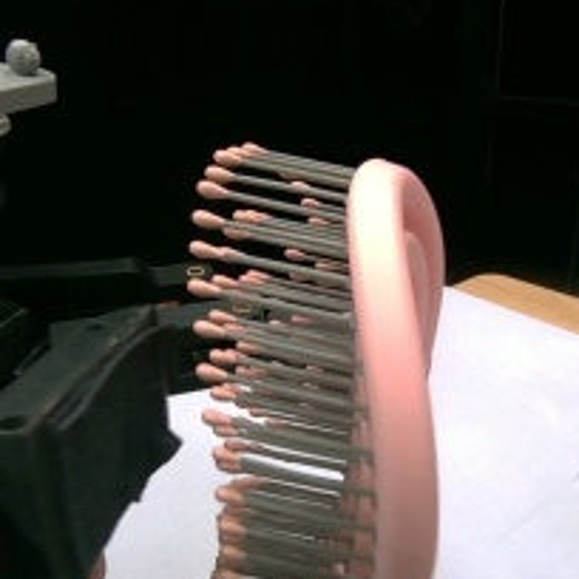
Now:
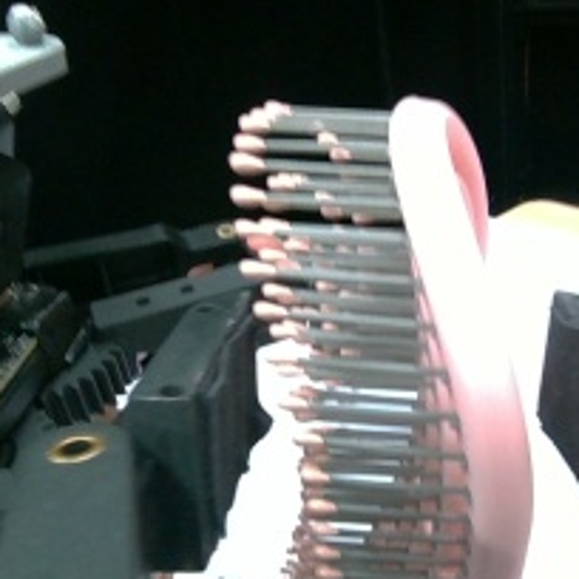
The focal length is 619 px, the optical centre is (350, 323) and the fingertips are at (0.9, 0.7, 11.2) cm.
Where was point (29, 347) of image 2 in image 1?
out of view
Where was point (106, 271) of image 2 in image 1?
[72, 295]
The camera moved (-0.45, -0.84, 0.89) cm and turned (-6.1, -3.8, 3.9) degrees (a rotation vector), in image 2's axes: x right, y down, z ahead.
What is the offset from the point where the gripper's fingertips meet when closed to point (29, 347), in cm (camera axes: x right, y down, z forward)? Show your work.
Match in image 1: out of view, so can't triangulate
Depth ≈ 12.1 cm
Right of the camera = (x − centre x) × depth / focal length = (29 − 350) × 12.1 / 619 = -6.3 cm
Down from the camera = (y − centre y) × depth / focal length = (347 − 323) × 12.1 / 619 = 0.5 cm
From the fingertips = (right, down, depth) − fingertips = (-6.3, 0.5, 12.1) − (0.9, 0.7, 11.2) = (-7.2, -0.2, 0.9) cm
Between the fingers? no
